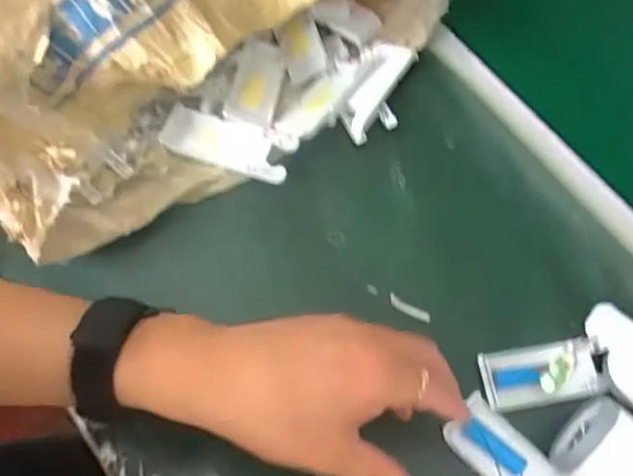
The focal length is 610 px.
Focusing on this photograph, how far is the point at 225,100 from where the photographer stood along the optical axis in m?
0.52

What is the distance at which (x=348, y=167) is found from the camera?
1.701 ft

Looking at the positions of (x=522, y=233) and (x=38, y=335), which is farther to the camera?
(x=522, y=233)

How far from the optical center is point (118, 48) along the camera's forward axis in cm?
45.2

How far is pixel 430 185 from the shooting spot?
0.54m

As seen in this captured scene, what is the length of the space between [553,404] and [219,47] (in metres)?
0.36

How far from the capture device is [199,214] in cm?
49.2

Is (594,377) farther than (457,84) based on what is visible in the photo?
No

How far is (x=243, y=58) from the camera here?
51.2 centimetres

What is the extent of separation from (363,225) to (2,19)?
0.29 m

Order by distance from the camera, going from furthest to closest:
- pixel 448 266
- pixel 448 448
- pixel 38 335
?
1. pixel 448 266
2. pixel 448 448
3. pixel 38 335

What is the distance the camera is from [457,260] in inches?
21.25

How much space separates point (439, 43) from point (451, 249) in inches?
7.40

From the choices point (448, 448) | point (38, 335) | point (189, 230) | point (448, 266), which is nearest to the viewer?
point (38, 335)

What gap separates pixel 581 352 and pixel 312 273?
0.21m

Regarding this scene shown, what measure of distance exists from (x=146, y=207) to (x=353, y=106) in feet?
0.62

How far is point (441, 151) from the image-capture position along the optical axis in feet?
1.77

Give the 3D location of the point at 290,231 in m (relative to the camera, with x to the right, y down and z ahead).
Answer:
(-0.020, -0.005, 0.488)

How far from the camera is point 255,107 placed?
1.724 feet

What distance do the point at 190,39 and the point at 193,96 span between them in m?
0.09

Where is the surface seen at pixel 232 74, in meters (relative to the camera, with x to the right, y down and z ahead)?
(-0.069, -0.136, 0.520)

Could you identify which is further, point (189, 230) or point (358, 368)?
point (189, 230)

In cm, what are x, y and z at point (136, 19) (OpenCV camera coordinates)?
(-12.4, -15.2, 44.1)
